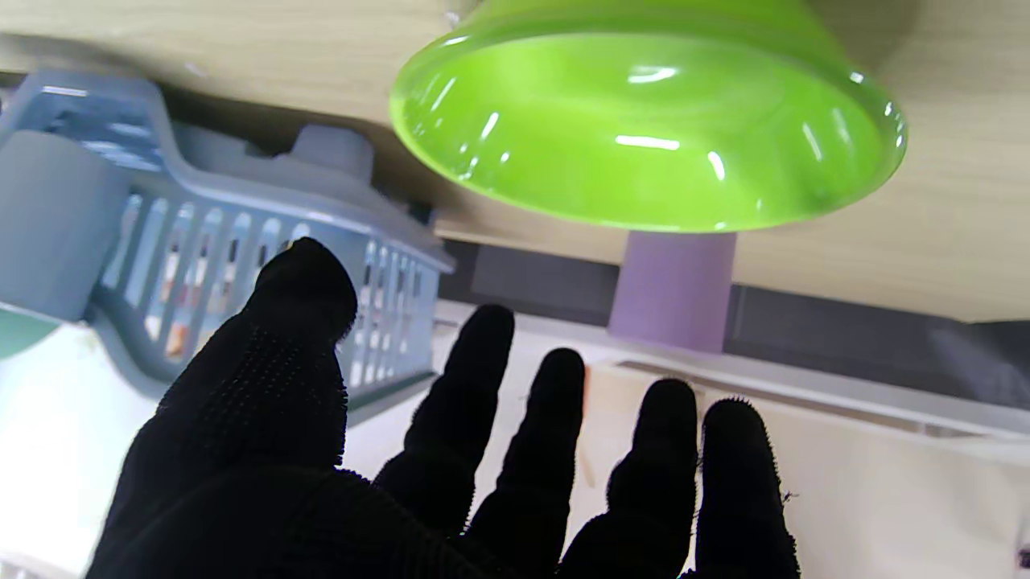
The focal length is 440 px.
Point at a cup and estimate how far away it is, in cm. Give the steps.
Position in the image: (674, 290)
Edges: (619, 278), (729, 294)
Apparent span = √((729 - 619)² + (294 - 278)²) = 111 px
Physical span ≈ 6.7 cm
Depth = focal length · physical span / apparent span = 440 · 6.7 / 111 = 26.6 cm
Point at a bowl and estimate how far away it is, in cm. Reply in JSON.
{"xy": [644, 137], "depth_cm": 19.3}
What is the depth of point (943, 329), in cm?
50.3
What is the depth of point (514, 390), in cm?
66.4
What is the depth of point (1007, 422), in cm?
46.7
